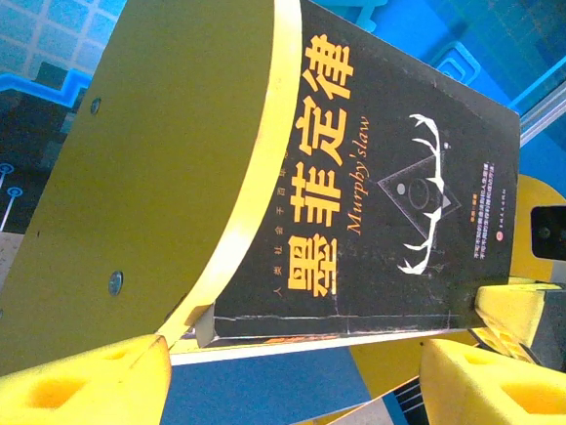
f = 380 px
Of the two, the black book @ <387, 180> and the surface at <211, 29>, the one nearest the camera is the surface at <211, 29>.
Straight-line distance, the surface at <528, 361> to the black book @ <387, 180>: 0.149 m.
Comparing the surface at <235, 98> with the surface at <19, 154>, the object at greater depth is the surface at <19, 154>.
